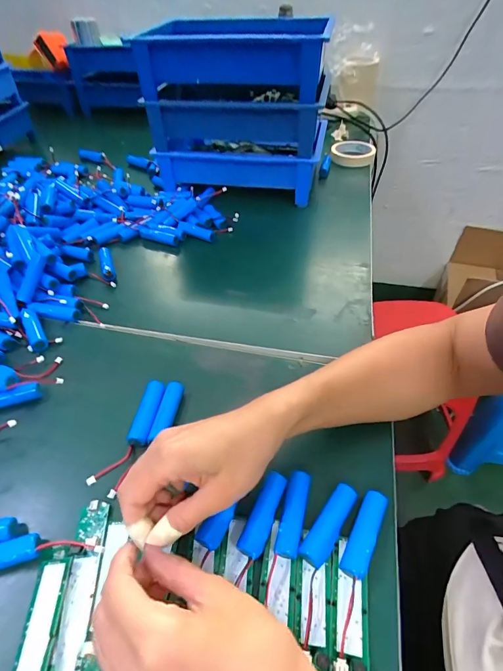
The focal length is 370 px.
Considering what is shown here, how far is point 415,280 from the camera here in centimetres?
145.8

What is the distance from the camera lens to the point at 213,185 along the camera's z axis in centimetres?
69.4

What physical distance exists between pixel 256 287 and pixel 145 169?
0.45 metres

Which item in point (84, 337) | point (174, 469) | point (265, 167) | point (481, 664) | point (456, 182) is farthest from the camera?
point (456, 182)

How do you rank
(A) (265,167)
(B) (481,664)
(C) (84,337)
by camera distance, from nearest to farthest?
(B) (481,664) < (C) (84,337) < (A) (265,167)

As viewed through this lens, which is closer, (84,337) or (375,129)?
(84,337)

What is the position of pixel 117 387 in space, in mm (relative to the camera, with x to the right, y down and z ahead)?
(-146, 56, 402)

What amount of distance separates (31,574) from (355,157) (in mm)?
867

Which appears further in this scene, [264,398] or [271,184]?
[271,184]

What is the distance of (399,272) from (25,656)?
1462 mm

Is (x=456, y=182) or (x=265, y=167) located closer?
(x=265, y=167)

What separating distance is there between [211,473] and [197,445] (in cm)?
2.2

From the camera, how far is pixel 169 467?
0.25 m

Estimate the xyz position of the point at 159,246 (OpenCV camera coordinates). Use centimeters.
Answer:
(-14.9, -14.5, 59.7)

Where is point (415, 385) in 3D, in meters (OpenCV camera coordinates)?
(0.149, 0.046, 0.334)

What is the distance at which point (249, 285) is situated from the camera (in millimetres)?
526

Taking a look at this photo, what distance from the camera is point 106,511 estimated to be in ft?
1.04

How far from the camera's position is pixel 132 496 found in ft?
0.84

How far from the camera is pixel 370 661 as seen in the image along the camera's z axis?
0.821ft

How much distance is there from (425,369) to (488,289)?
2.917ft

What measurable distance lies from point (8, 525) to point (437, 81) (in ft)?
4.12

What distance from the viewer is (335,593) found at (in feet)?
0.91

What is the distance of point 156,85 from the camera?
1.869ft
